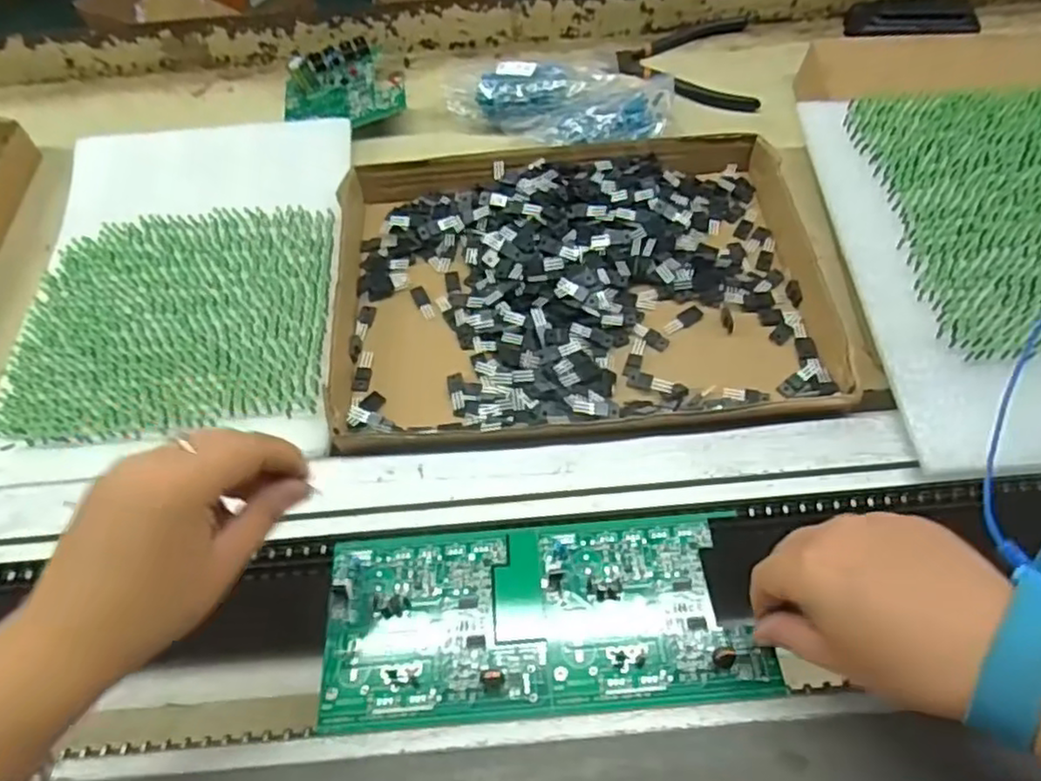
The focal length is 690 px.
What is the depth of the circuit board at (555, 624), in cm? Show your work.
Edges: (318, 696), (776, 660)
Actual size ≈ 23.4 cm
Size in the image = √((776 − 318)² + (696 − 660)²) = 459 px
Distance from the camera = focal length × actual size ÷ size in the image = 690 × 23.4 ÷ 459 = 35.2 cm
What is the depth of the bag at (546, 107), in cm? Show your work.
Edges: (447, 101), (671, 101)
Actual size ≈ 17.5 cm
Size in the image = 671 − 447 = 224 px
Distance from the camera = focal length × actual size ÷ size in the image = 690 × 17.5 ÷ 224 = 53.9 cm
